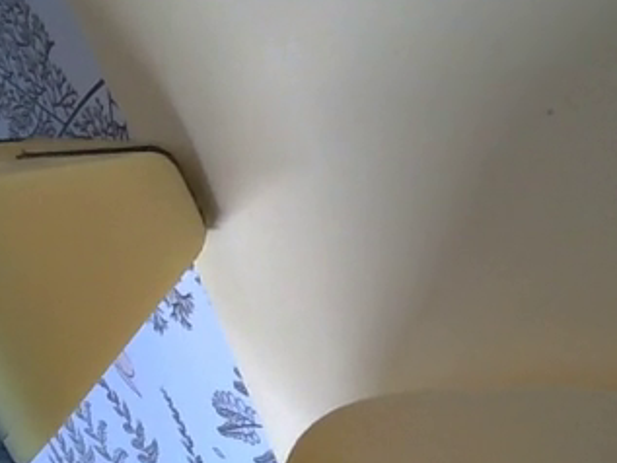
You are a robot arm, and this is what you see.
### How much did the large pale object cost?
The photo doesn't show its price, so I can't tell.

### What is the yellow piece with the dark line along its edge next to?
It is next to a large, smooth cream-coloured surface.

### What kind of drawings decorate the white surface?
Plants and leaves

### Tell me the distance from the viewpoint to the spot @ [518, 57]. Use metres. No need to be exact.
0.06

